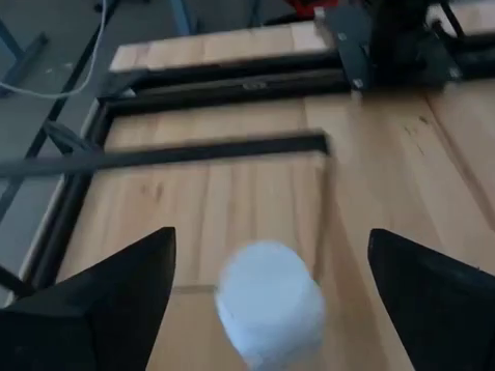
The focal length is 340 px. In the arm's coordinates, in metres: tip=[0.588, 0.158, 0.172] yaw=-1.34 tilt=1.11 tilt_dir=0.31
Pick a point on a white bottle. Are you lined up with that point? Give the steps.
White bottle: at (270, 303)
Going straight down, the gripper lands at: (289, 299)
Offset right in the picture ≈ -0.008 m
Offset up in the picture ≈ -0.001 m
Picture right, in the arm's axes = (cos(yaw), sin(yaw)) = (cos(-1.34), sin(-1.34)) = (0.229, -0.973)
Picture up, in the arm's axes = (-sin(yaw), cos(yaw)) = (0.973, 0.229)
Move = offset right × picture right + offset up × picture up = -0.008 × (0.229, -0.973) + (-0.001) × (0.973, 0.229) = (-0.003, 0.008) m
New position = tip + move = (0.588, 0.158) + (-0.003, 0.008) = (0.585, 0.166) m
Distance to move = √((-0.003)² + 0.008²) = 0.009 m
Lined up (within 0.02 m)? 0.009 < 0.02, so yes
